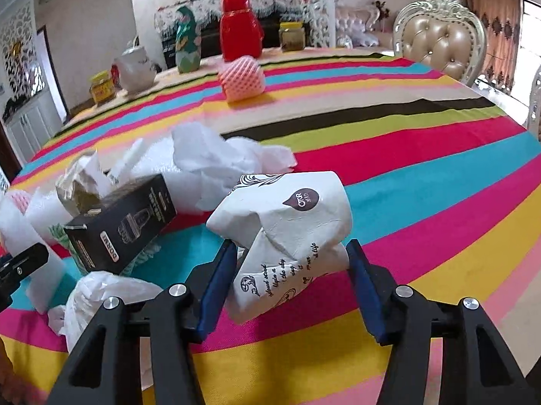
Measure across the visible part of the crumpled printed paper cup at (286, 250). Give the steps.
True span ≈ 6.0 cm
Edges: (268, 174), (297, 295)
Span in the image = √((297 − 268)² + (295 − 174)²) = 124 px
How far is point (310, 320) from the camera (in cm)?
12.9
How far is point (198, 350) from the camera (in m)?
0.113
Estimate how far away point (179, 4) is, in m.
1.605
